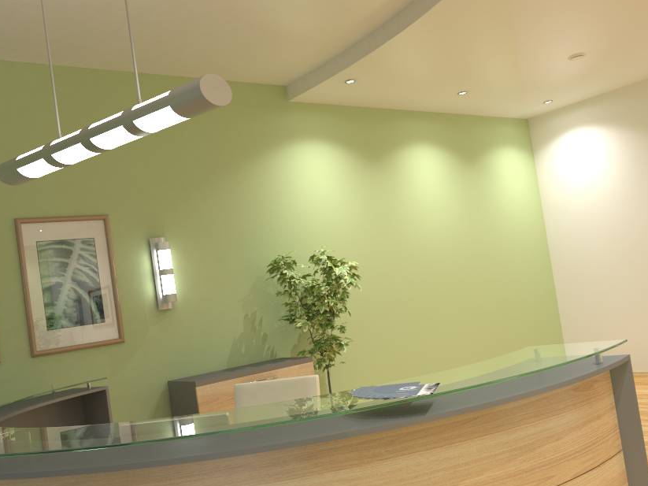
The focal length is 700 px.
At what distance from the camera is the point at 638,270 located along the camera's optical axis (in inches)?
323

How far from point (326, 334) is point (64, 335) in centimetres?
216

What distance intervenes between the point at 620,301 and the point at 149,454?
24.6ft

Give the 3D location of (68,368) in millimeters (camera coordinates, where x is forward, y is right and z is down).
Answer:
(5034, -1864, 914)

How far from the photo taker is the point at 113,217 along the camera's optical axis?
5.43m

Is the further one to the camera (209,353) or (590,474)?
(209,353)

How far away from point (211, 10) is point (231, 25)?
0.32 m

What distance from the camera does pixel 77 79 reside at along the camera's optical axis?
5.41 m

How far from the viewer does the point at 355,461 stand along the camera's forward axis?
2.06m

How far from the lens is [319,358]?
19.9 ft

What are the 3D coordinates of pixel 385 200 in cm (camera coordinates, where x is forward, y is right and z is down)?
(734, 64, -44)

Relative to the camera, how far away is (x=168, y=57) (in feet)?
18.2

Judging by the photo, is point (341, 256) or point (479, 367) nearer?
point (479, 367)

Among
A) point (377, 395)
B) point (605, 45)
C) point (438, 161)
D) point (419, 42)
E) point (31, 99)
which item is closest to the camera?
point (377, 395)

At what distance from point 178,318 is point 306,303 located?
1141 millimetres

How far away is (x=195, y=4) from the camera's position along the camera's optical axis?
4662 mm

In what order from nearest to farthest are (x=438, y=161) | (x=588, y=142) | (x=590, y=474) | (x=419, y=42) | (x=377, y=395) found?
1. (x=377, y=395)
2. (x=590, y=474)
3. (x=419, y=42)
4. (x=438, y=161)
5. (x=588, y=142)

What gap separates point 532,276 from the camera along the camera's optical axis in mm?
8768

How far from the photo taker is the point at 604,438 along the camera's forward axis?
2.56 meters

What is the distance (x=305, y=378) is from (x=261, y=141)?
10.4 ft

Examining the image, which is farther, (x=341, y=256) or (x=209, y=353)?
(x=341, y=256)

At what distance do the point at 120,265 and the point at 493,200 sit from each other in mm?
4811

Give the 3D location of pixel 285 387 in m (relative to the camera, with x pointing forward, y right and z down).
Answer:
(3.80, -0.21, 0.79)
